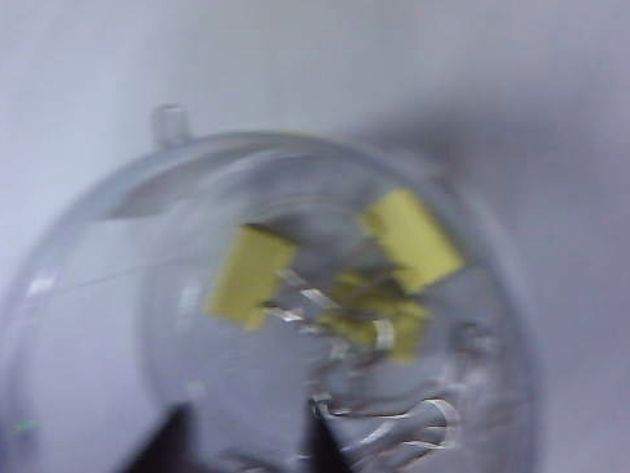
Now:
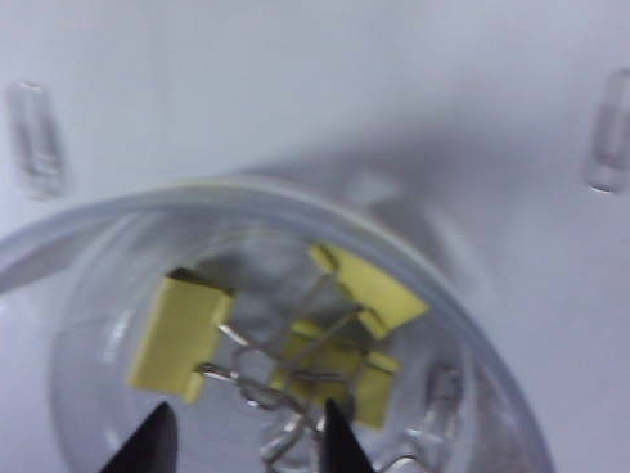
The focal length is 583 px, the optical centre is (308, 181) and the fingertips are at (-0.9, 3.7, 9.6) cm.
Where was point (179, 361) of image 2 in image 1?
[246, 296]
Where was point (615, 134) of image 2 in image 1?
out of view
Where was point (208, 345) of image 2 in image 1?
[271, 284]
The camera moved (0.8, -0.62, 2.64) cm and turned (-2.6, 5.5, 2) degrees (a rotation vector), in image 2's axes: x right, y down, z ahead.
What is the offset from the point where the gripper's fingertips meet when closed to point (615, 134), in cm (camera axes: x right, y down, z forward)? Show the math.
In image 1: out of view, so can't triangulate
Depth by eye ~ 13.4 cm
Right of the camera = (x - centre x) * depth / focal length = (615 - 308) * 13.4 / 583 = 7.1 cm
Down from the camera = (y - centre y) * depth / focal length = (134 - 181) * 13.4 / 583 = -1.1 cm
From the fingertips = (right, down, depth) - fingertips = (7.1, -1.1, 13.4) - (-0.9, 3.7, 9.6) = (8.0, -4.8, 3.8) cm
Would closing now pinch that exact spot? no
